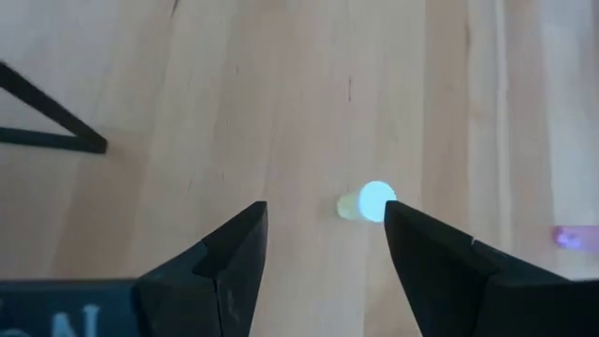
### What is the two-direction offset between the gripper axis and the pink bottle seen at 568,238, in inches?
It's 9.4 inches to the right and 4.1 inches down in the gripper's frame.

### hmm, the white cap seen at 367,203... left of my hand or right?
Right, that's it.

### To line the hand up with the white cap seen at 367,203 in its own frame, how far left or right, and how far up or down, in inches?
The sideways and vertical offset from the gripper's axis to the white cap seen at 367,203 is 1.4 inches to the right and 1.5 inches down.

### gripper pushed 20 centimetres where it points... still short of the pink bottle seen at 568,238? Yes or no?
No

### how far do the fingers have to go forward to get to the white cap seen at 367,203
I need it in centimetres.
8.0 centimetres ahead.

